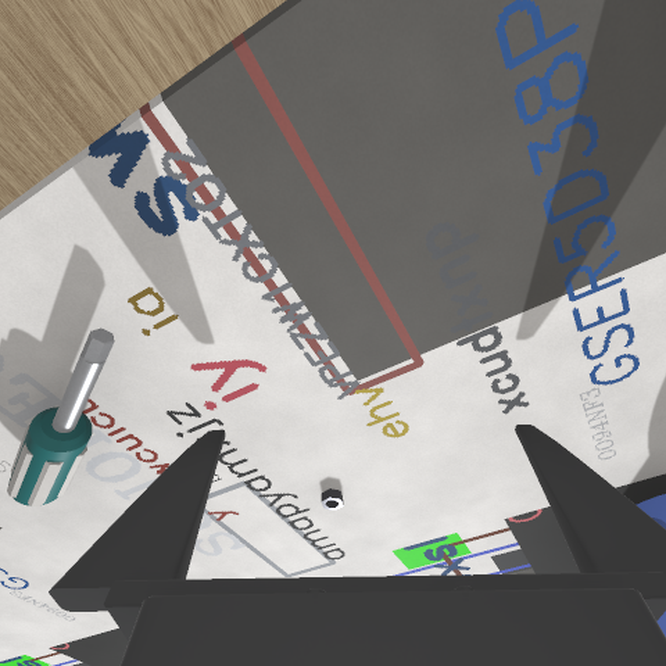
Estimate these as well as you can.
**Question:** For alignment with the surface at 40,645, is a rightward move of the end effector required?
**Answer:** No

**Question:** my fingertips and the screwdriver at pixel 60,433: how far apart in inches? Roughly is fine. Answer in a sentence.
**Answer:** Measured from the fingertips, the screwdriver at pixel 60,433 is 5 inches away.

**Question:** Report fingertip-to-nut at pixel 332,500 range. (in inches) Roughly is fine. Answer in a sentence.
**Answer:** Measured at the fingertips, my distance to the nut at pixel 332,500 is 3 inches.

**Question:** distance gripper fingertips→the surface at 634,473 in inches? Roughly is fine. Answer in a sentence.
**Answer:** The surface at 634,473 is located 5 inches from the end effector's fingertips.

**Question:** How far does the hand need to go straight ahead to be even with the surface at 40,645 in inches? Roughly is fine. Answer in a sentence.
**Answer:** Ignoring sideways offset, the surface at 40,645 is ahead of the fingertips along the gripper's axis by 1 inch.

